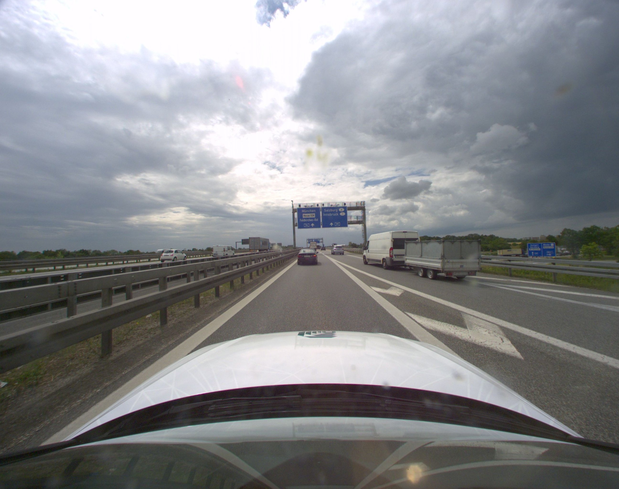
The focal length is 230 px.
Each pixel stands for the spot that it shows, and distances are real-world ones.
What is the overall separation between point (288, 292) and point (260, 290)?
3.74ft

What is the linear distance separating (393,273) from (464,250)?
166 inches

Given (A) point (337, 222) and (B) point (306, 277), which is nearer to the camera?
(B) point (306, 277)

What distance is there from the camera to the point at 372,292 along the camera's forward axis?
7.35m

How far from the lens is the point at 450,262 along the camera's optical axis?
916cm

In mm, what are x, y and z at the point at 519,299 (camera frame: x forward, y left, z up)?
(6436, -5709, -1552)

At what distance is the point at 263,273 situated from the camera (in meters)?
13.2

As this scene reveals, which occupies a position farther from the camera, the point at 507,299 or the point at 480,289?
the point at 480,289

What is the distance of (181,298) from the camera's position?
15.9 ft

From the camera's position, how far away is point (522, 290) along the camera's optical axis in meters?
7.75

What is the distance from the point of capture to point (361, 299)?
21.6ft

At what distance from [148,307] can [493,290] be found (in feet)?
31.8

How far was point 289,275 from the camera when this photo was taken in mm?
12105

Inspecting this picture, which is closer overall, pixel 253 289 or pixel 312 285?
pixel 253 289

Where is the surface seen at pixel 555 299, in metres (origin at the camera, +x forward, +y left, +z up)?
(6.51, -6.80, -1.57)

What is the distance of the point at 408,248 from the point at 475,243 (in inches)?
176

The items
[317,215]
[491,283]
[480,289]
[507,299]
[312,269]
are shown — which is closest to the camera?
[507,299]

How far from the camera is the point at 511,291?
299 inches

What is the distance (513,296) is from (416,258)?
4.76 m

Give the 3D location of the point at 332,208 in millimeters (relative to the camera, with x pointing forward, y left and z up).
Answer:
(47008, -3731, 6873)

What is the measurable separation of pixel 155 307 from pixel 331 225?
43538 millimetres

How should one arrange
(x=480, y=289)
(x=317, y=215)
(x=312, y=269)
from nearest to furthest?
(x=480, y=289), (x=312, y=269), (x=317, y=215)

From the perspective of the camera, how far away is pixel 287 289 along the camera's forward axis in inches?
328
